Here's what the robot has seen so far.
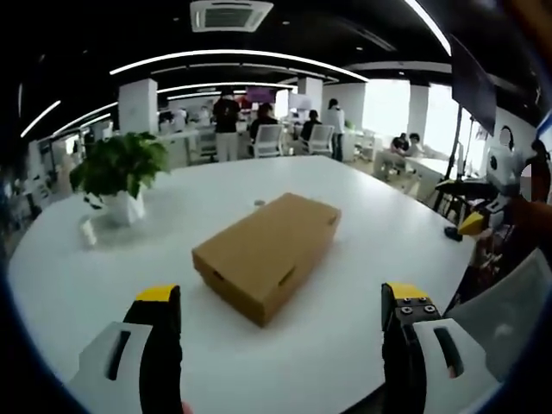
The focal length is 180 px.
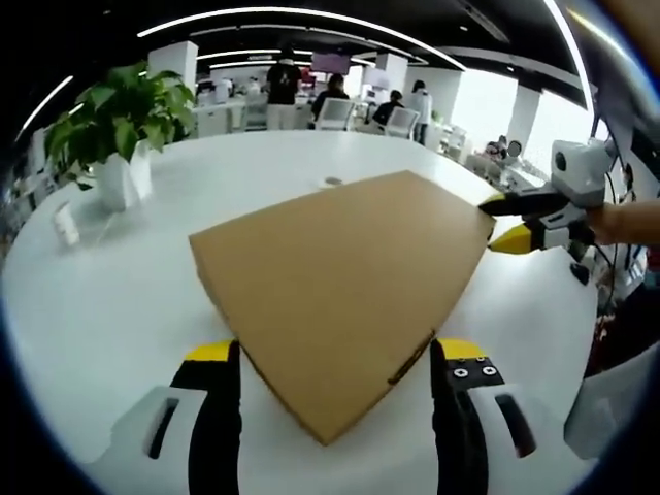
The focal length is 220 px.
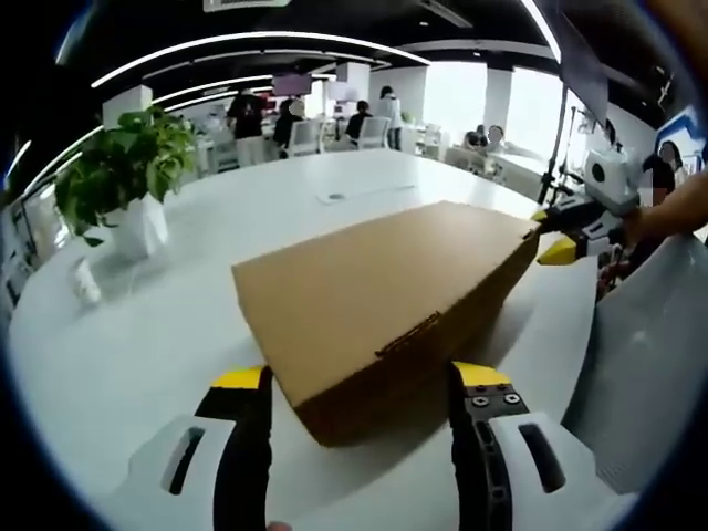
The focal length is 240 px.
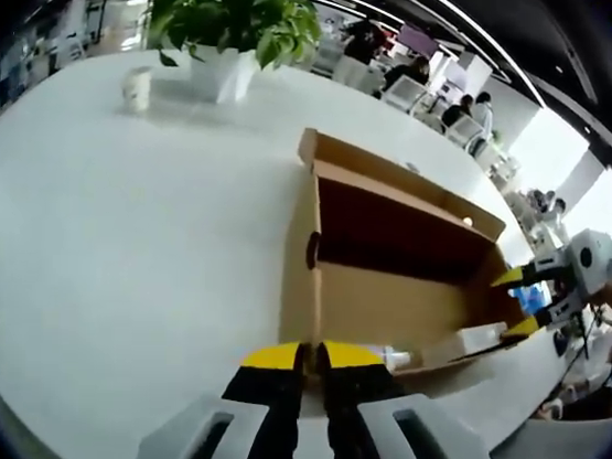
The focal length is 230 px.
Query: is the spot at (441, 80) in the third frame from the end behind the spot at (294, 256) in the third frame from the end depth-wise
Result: yes
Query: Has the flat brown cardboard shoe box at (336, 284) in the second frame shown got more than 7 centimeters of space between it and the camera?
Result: yes
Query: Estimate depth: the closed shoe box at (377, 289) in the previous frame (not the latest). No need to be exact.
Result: That's 14 centimeters.
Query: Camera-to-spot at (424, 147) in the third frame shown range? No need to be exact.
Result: Maybe 429 centimeters.
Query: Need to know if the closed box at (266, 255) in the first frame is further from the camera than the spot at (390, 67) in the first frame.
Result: no
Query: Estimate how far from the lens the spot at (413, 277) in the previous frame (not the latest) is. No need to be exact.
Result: Looks like 14 centimeters.
